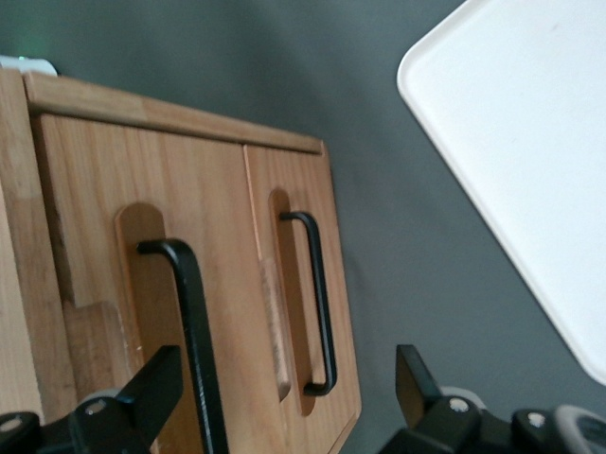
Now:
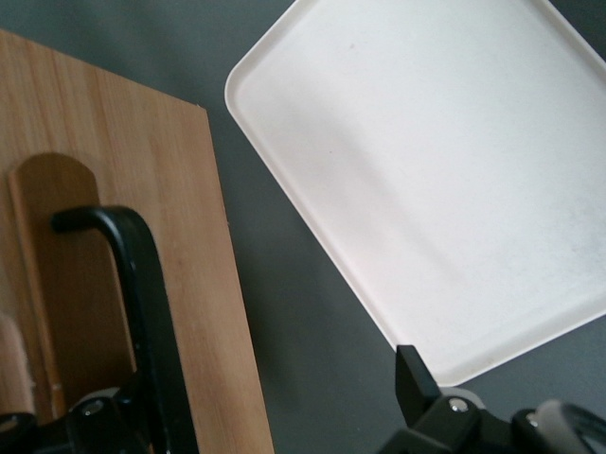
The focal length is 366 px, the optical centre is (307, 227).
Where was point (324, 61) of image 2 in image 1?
[517, 42]
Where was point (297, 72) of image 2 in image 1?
[483, 54]
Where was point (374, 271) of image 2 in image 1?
[551, 265]
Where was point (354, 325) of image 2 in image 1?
[520, 318]
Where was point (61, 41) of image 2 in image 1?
[212, 16]
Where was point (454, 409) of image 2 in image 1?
on the gripper
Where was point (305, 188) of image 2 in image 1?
[479, 176]
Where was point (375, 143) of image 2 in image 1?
[570, 132]
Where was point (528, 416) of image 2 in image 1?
on the gripper
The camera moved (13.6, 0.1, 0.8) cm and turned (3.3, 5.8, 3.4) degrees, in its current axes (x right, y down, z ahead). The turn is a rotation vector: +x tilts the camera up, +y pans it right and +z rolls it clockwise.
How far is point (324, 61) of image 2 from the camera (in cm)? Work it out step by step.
Match in image 1: (517, 42)
Lens distortion: small
Corrected for the turn = (517, 42) rotated by (-3.3, -5.8, -3.4) degrees = (456, 66)
Parallax in x = 456 - 324 = 132 px
Pixels from centre = 456 - 307 = 149 px
Depth = (focal length * move right - pixels from centre * move ahead) / parallax = (366 * 13.6 - 149 * 0.8) / 132 = (4977.6 - 119.2) / 132 = 4858.4 / 132 = 36.8 cm
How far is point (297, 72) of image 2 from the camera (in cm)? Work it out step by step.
Match in image 1: (483, 54)
Lens distortion: small
Corrected for the turn = (483, 54) rotated by (-3.3, -5.8, -3.4) degrees = (427, 77)
Parallax in x = 427 - 297 = 130 px
Pixels from centre = 427 - 307 = 120 px
Depth = (focal length * move right - pixels from centre * move ahead) / parallax = (366 * 13.6 - 120 * 0.8) / 130 = (4977.6 - 96) / 130 = 4881.6 / 130 = 37.6 cm
